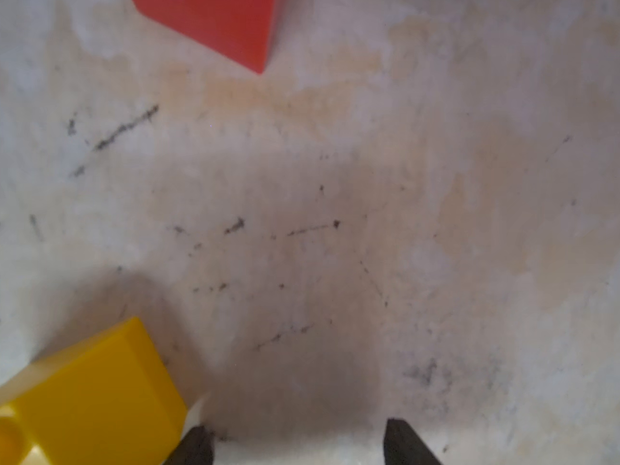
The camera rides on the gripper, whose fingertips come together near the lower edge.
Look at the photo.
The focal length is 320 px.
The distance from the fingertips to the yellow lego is 6.0 centimetres.
